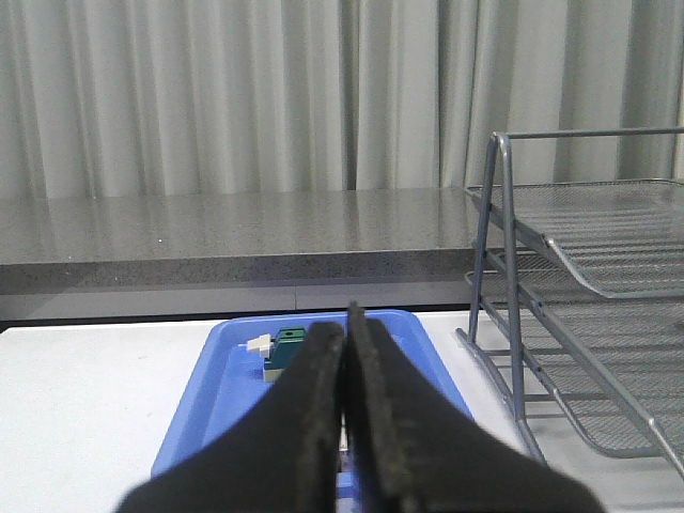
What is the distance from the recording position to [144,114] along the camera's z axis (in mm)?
1301

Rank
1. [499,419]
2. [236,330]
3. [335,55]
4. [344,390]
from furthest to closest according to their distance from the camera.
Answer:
[335,55] → [236,330] → [499,419] → [344,390]

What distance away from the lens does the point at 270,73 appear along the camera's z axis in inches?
48.91

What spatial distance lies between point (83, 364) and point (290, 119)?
2.543 ft

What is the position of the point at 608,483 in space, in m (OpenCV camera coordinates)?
(0.208, 0.196, 0.413)

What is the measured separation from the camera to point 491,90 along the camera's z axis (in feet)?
4.150

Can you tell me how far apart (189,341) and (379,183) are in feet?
2.464

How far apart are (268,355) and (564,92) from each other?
1049mm

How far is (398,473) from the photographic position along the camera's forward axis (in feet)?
0.201

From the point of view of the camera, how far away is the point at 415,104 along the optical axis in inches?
49.46

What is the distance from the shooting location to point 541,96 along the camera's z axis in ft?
4.176

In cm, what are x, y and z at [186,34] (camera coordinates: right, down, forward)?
(-37.1, -47.0, 125.3)

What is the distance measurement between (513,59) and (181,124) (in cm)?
82.5

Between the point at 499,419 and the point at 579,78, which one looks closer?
the point at 499,419

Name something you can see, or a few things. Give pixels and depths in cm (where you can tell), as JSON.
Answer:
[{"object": "green block", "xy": [286, 348]}, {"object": "blue tray", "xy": [215, 374], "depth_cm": 57.6}]

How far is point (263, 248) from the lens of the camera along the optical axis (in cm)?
78.3

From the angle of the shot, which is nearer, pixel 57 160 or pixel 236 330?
pixel 236 330

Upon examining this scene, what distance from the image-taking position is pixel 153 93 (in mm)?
1272
